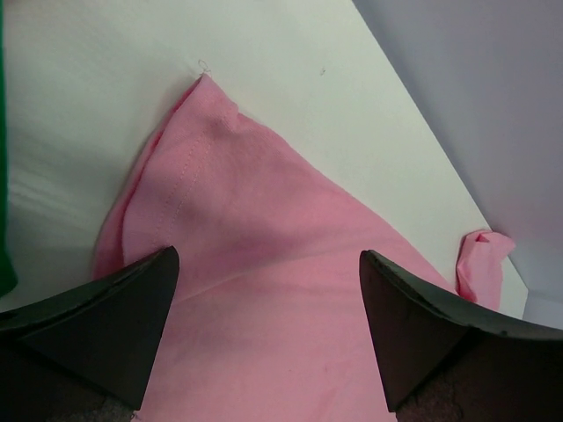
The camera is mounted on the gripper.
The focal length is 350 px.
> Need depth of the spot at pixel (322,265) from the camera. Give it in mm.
225 mm
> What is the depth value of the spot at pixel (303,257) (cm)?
21.2 cm
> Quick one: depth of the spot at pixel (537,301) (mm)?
772 mm
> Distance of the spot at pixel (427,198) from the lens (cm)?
32.7 cm
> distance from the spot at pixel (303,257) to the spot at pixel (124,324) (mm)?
126 mm
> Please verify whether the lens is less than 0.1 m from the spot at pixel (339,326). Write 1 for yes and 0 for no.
0
